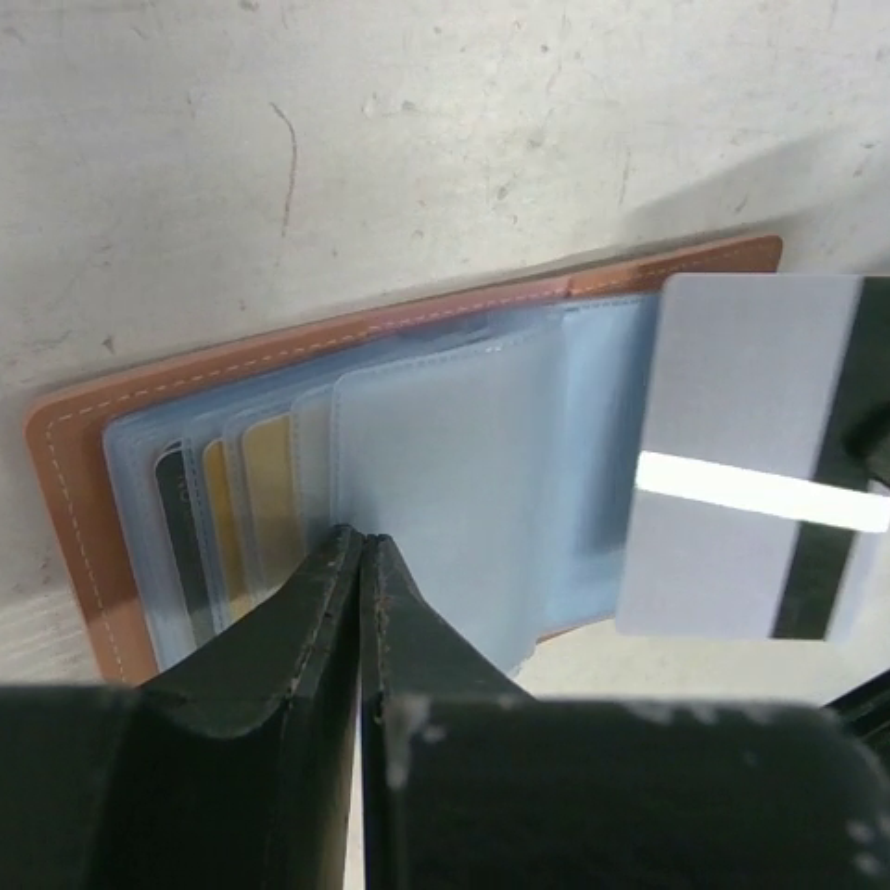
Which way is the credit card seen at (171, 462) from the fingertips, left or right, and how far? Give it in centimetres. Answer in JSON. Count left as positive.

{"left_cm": 3}

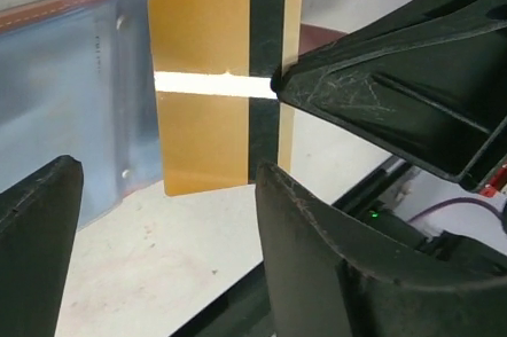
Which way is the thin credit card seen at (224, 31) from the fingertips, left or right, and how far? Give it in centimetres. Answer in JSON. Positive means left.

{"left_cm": -2}

